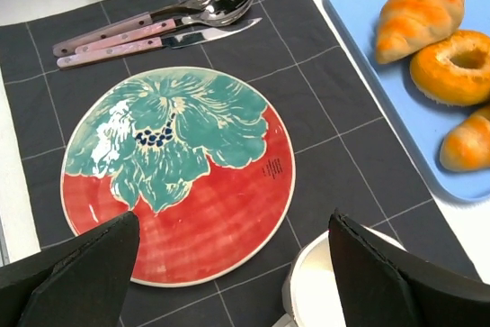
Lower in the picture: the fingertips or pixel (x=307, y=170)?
the fingertips

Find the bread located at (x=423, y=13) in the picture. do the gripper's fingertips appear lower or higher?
lower

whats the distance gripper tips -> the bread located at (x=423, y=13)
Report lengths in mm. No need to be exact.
321 millimetres

